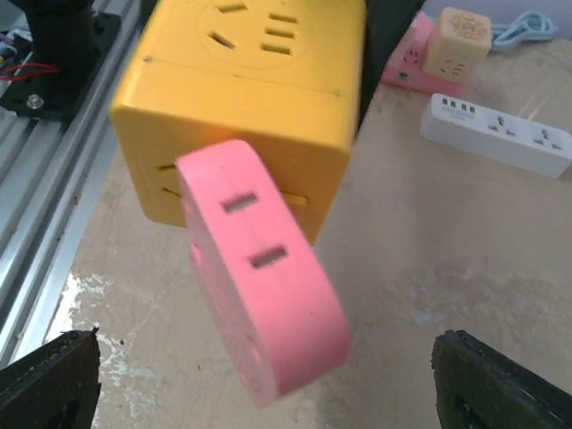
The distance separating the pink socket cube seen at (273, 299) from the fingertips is 2.6 centimeters.
